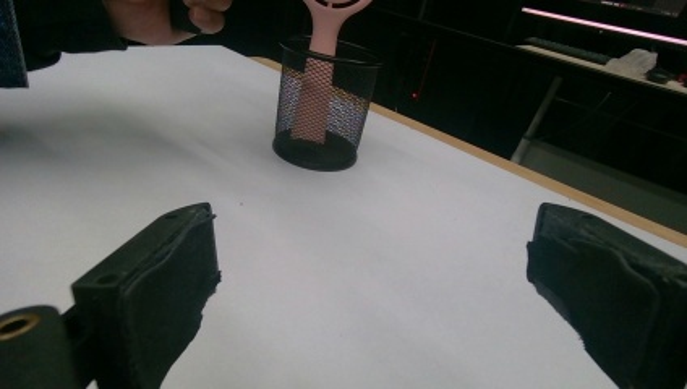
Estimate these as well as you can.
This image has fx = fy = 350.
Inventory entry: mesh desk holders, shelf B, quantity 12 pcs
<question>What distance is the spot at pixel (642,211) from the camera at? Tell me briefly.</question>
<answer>The depth of the spot at pixel (642,211) is 1463 mm.</answer>
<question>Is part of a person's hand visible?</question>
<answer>Yes, part of a hand is visible at the top left.</answer>
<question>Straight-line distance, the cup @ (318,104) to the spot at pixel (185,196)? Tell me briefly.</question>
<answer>Measured in 3D, the distance from the cup @ (318,104) to the spot at pixel (185,196) is 124 mm.</answer>
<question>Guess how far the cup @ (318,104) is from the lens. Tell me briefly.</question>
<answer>Looking through the camera, the cup @ (318,104) is about 287 mm away.</answer>
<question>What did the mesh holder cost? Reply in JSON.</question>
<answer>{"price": null, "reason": "The photo can't show what it cost."}</answer>
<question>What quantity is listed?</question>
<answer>The listed quantity is 12 pcs.</answer>
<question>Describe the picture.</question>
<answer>Between two dark gripper fingers, a black mesh holder with a pink object in it stands on a white surface, with a person's hand at the top left.</answer>
